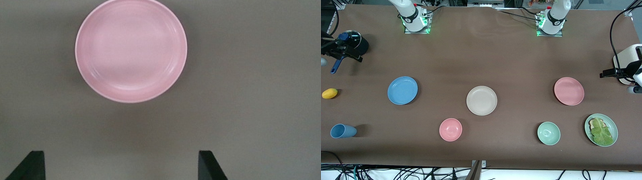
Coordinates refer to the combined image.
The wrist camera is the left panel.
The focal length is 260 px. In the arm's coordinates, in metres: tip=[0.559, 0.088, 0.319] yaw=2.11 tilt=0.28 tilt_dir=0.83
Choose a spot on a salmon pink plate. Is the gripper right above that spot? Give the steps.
Salmon pink plate: at (130, 49)
Spot straight below the gripper: (117, 30)
Error right in the picture: about 0.023 m
Error up in the picture: about -0.037 m
Picture right, in the arm's axes = (cos(yaw), sin(yaw)) = (cos(2.11), sin(2.11)) = (-0.513, 0.858)
Picture up, in the arm's axes = (-sin(yaw), cos(yaw)) = (-0.858, -0.513)
Move = error right * picture right + error up * picture up = 0.023 * (-0.513, 0.858) + (-0.037) * (-0.858, -0.513) = (0.020, 0.039) m
Goal = tip + move = (0.559, 0.088) + (0.020, 0.039) = (0.579, 0.127) m
Length of the move = sqrt(0.020^2 + 0.039^2) = 0.044 m
Lined up (within 0.02 m)? 0.044 >= 0.02, so no
